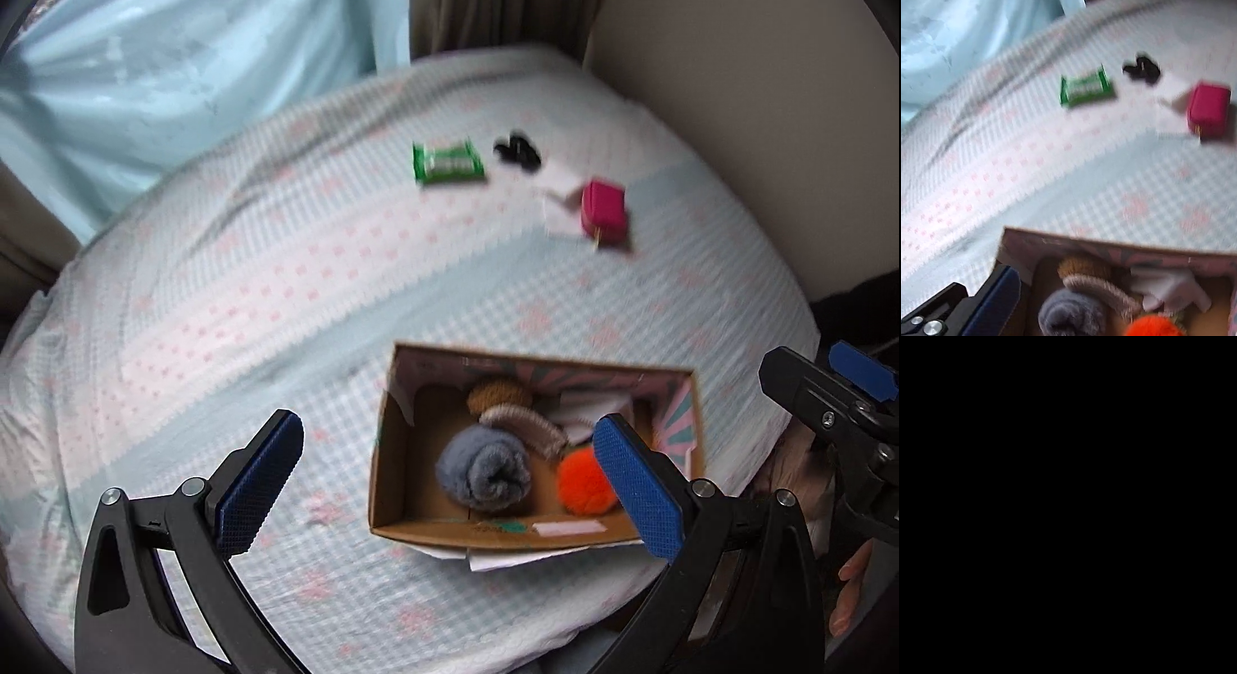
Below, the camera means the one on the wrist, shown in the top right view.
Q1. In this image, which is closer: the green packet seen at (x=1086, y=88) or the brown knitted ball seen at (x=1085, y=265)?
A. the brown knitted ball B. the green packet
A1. A. the brown knitted ball

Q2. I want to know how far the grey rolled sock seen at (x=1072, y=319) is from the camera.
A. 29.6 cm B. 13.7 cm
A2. A. 29.6 cm

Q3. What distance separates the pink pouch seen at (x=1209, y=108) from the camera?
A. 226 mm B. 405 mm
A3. B. 405 mm

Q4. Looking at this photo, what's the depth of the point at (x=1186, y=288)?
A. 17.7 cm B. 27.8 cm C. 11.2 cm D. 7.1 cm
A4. B. 27.8 cm

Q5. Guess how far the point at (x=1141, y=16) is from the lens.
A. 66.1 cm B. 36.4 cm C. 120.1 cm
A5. A. 66.1 cm

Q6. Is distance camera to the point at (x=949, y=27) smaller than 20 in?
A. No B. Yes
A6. A. No

